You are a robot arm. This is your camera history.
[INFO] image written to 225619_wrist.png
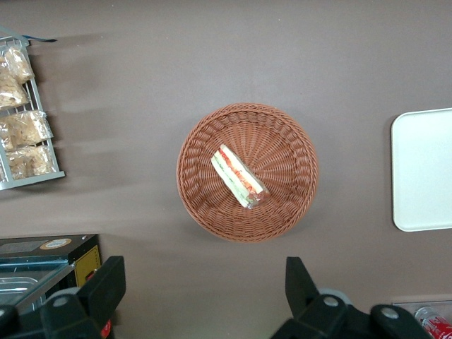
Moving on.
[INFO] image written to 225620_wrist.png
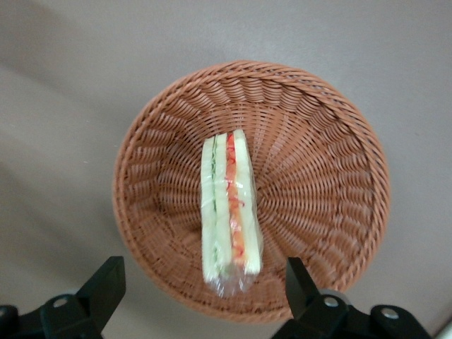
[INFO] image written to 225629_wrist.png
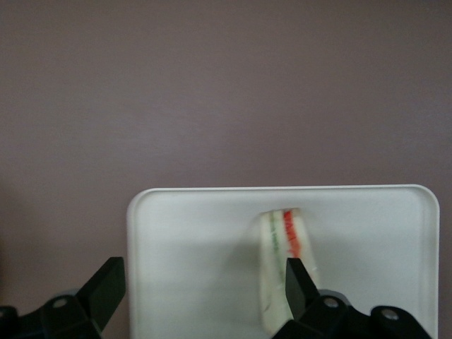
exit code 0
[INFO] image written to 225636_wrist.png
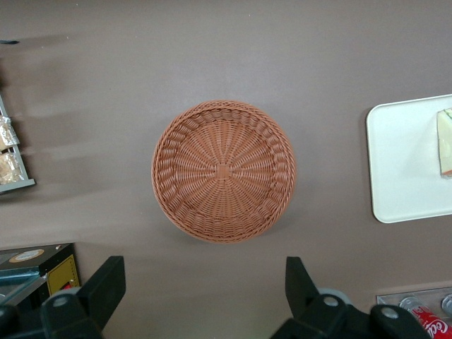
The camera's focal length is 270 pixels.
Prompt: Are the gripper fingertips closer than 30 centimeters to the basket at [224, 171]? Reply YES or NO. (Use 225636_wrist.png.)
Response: NO

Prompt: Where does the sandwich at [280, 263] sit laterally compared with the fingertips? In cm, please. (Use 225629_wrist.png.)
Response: right: 7.6 centimeters

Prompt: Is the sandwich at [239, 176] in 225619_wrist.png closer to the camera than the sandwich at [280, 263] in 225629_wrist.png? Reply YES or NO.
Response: NO

